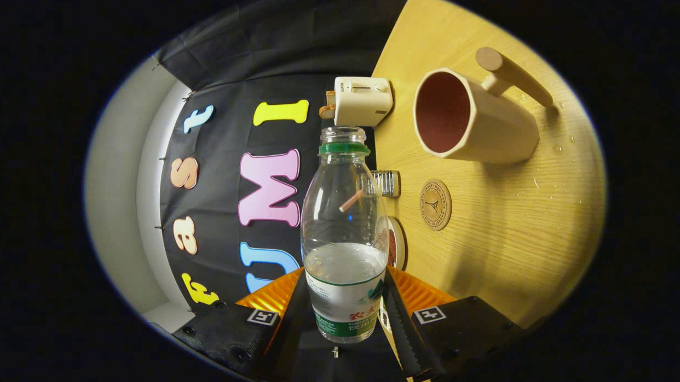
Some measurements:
> So how far away from us is pixel (294, 241) in this picture? Give it in m. Leave out the unit.
0.678
> Need to know if the round coaster at (435, 204) is further from the camera than pixel (232, 279). Reply YES or NO.
NO
> When you look at this picture and think about how far things are from the camera, which would you say is nearer, the bottle at (344, 233) or the small toaster at (361, 100)?
bottle
> please estimate depth for pixel (222, 102)
Give it in m. Leave out the unit.
0.799
